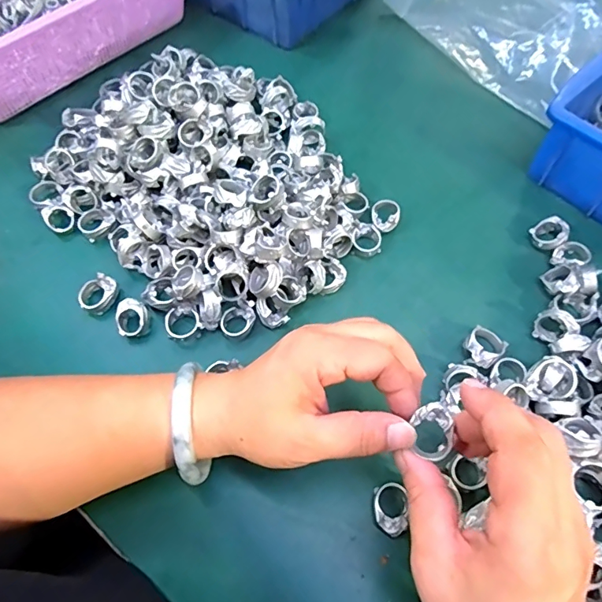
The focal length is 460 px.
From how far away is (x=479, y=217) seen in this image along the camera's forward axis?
15.46 inches

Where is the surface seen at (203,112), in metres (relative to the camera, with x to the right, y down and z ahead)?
(-0.084, -0.162, 0.393)

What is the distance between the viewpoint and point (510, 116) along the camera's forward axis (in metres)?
0.450

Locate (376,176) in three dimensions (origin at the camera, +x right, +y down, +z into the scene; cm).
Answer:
(6.8, -11.3, 41.3)

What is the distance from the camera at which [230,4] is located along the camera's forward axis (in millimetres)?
511

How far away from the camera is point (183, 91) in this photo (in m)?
0.395

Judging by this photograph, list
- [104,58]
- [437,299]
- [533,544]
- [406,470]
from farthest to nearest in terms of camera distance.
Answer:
[104,58] → [437,299] → [406,470] → [533,544]

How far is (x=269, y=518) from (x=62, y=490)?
0.395 feet

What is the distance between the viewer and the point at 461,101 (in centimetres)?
47.0

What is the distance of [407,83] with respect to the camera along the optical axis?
0.481m

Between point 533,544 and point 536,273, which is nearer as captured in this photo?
point 533,544

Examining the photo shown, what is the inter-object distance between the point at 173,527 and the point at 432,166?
0.363 meters

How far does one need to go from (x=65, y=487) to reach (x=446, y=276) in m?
0.296

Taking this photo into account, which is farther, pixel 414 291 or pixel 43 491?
pixel 414 291

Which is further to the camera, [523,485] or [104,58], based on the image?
[104,58]

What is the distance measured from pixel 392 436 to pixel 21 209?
0.363 meters

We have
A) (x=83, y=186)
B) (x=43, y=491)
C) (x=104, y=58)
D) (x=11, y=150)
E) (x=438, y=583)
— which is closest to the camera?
(x=438, y=583)

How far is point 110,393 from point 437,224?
0.931 ft

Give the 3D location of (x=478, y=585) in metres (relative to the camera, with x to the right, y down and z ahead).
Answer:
(0.069, 0.111, 0.178)

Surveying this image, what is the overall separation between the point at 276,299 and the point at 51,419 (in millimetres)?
159

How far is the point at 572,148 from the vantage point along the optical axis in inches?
14.06

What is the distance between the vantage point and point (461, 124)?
0.454 meters

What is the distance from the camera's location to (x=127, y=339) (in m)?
0.346
